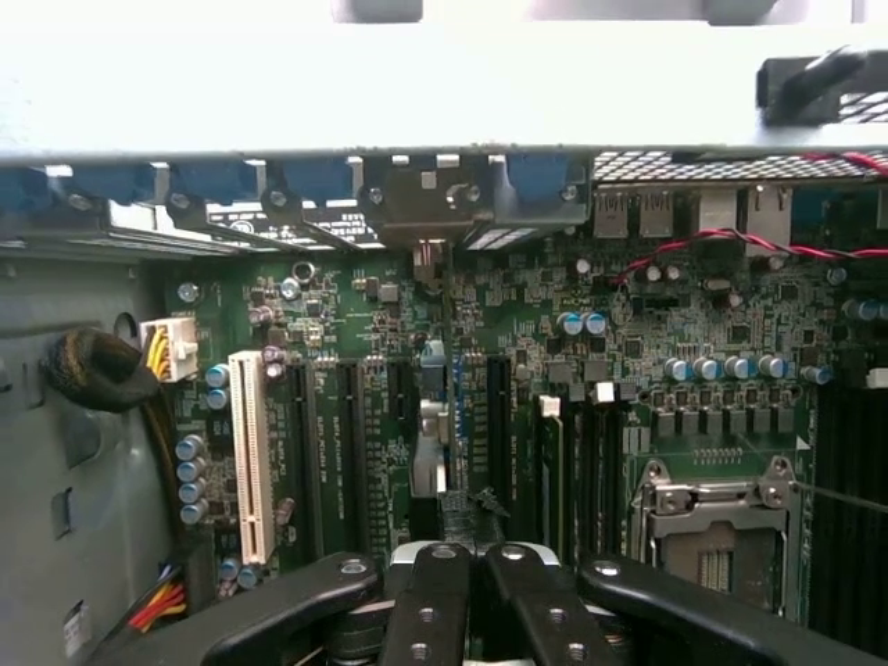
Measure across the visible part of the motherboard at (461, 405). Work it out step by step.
Physical span ~ 27.4 cm
Edges: (175, 405), (816, 405)
Apparent span = 816 - 175 = 641 px
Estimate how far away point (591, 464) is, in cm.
23.2
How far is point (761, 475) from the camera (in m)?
0.237
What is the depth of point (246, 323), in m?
0.225
